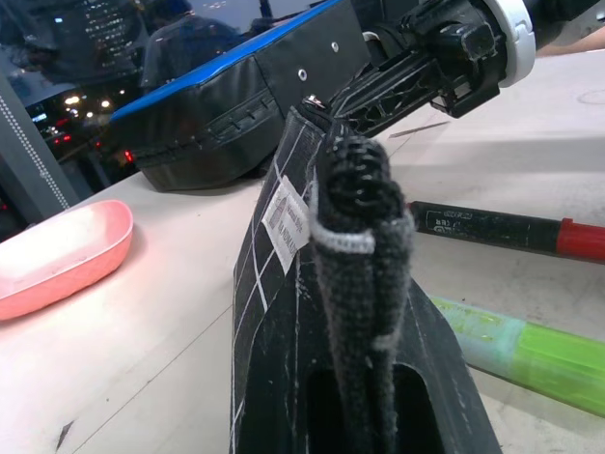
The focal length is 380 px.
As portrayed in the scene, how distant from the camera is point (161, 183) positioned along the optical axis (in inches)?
18.62

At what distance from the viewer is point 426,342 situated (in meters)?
0.064

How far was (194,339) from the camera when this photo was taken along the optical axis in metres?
0.226

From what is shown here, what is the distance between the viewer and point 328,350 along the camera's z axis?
61 millimetres

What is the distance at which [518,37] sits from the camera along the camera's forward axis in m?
0.187

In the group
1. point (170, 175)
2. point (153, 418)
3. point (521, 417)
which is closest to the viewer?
point (521, 417)

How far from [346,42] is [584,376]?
49.8 centimetres

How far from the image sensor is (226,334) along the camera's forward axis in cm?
22.2

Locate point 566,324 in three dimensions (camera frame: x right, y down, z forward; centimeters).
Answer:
(11.6, 4.3, 16.4)

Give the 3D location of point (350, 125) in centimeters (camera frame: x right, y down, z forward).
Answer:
(2.4, -5.2, 19.3)

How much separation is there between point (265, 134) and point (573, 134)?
0.284 meters

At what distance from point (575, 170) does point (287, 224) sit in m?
0.244

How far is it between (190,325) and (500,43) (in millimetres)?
235

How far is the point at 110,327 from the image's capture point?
26.4cm

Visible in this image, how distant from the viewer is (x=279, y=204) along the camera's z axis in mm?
149

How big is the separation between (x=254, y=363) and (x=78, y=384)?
208mm

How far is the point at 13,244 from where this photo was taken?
362 mm

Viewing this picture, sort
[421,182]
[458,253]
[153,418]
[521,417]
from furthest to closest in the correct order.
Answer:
[421,182]
[458,253]
[153,418]
[521,417]

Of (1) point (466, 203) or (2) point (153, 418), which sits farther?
(1) point (466, 203)

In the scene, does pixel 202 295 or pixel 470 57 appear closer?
pixel 470 57

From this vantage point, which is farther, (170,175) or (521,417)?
(170,175)

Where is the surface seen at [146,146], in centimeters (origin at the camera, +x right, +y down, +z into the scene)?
(-17.9, -9.3, 43.7)

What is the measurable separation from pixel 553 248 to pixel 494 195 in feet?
0.240
